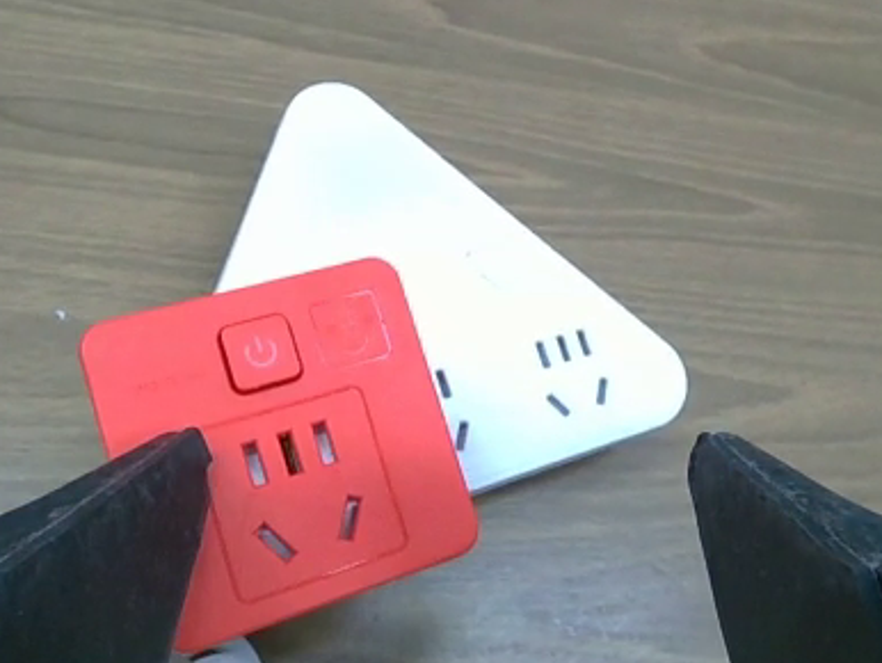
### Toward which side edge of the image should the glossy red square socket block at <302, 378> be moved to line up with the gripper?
right

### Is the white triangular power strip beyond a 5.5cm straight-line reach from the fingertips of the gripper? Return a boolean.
true

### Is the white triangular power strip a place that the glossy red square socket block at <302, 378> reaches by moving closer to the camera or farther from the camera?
farther

